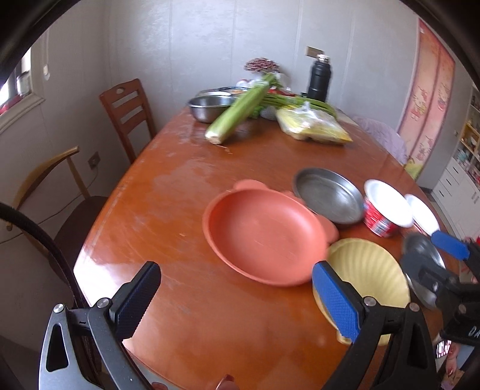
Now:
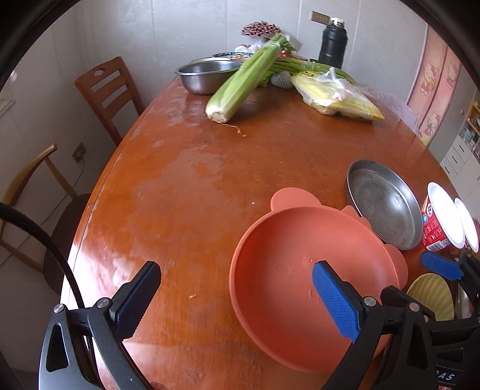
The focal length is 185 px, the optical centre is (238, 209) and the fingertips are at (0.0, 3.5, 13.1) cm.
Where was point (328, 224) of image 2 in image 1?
[271, 200]
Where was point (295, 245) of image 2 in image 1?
[249, 211]
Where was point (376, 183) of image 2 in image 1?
[325, 185]
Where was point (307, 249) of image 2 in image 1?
[257, 214]
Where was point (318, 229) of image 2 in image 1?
[265, 203]
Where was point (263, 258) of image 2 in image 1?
[227, 216]
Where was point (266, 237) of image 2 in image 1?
[228, 205]
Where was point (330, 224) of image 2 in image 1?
[273, 200]
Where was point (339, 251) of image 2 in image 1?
[279, 216]
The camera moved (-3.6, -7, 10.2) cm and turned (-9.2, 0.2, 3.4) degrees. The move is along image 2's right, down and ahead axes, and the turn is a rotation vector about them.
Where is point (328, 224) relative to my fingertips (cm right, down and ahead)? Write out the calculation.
Match in image 1: (271, 200)
Lens distortion: too large to triangulate
Depth by eye ≈ 15.3 cm
Right of the camera ≈ 8.2 cm
Down from the camera ≈ 1.3 cm
Offset = (right, down, depth) − fingertips = (8.2, 1.3, 15.3) − (0.0, 3.5, 13.1) = (8.2, -2.2, 2.2) cm
Between the fingers? no
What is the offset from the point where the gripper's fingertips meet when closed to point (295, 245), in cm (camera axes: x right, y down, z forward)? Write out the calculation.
Match in image 1: (249, 211)
Lens distortion: small
Without the rotation = (249, 211) rotated by (9.2, -0.2, -3.4) degrees = (248, 180)
Parallax in y = 180 − 245 = -65 px
Pixels from centre = 180 − 209 = -29 px
Depth = (focal length × move down − pixels from centre × move ahead) ÷ parallax = (185 × (-7) − (-29) × 10.2) ÷ (-65) = (-1295 − (-295.8)) ÷ (-65) = -999.2 ÷ (-65) = 15.4 cm
Right of the camera ≈ 5.0 cm
Down from the camera ≈ 3.1 cm
Offset = (right, down, depth) − fingertips = (5.0, 3.1, 15.4) − (0.0, 3.5, 13.1) = (5.0, -0.4, 2.3) cm
Between the fingers? no
